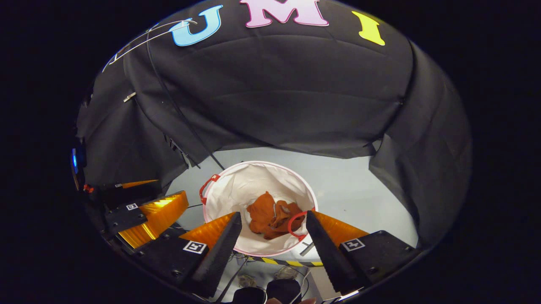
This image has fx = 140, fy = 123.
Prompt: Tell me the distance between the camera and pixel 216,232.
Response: 9.3cm

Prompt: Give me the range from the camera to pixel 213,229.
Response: 9.6cm

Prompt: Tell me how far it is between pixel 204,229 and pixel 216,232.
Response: 1.2cm

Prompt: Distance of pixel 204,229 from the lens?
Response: 9.2cm

